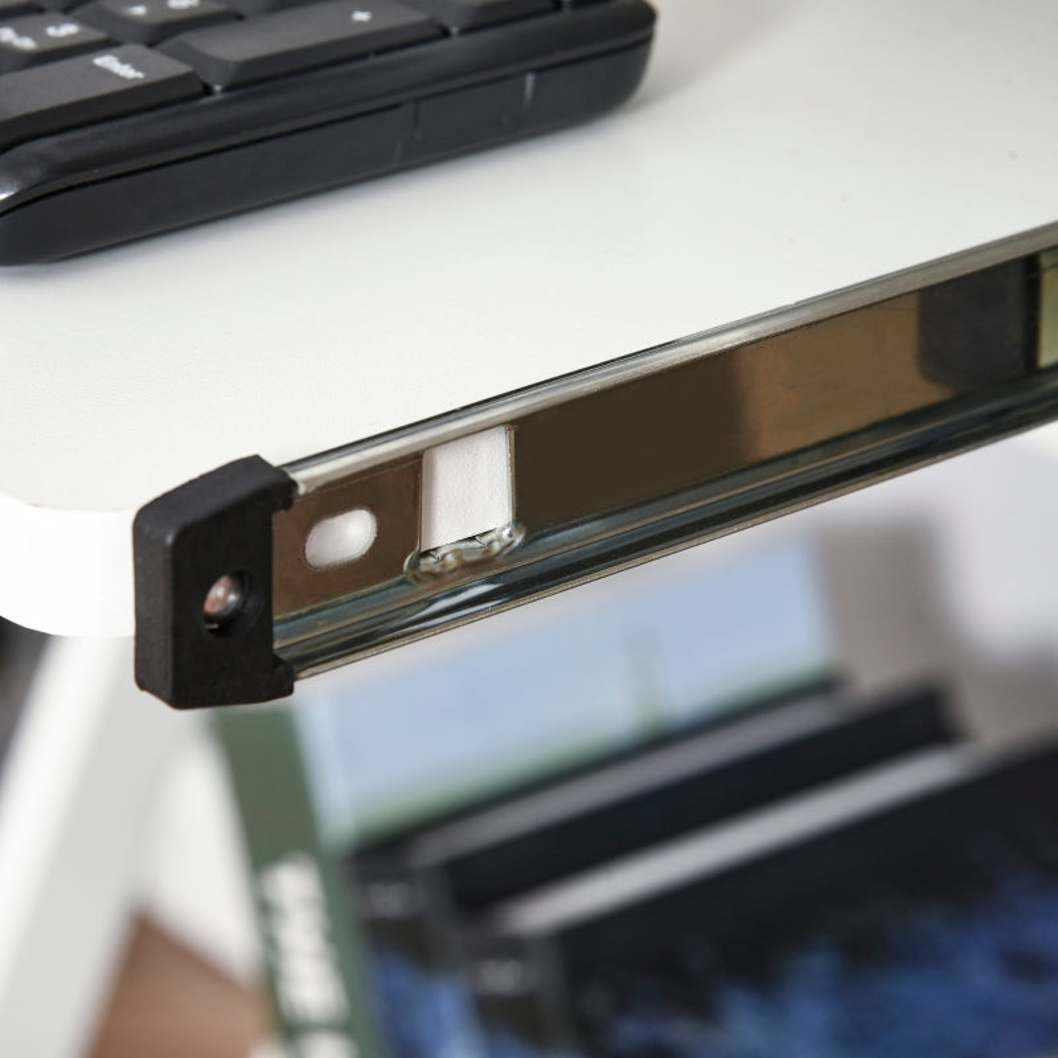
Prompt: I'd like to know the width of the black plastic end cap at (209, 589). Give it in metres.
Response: 0.019 meters.

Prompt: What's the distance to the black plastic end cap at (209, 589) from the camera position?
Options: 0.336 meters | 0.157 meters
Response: 0.336 meters

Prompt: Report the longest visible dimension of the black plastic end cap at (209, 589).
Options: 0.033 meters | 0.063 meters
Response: 0.033 meters

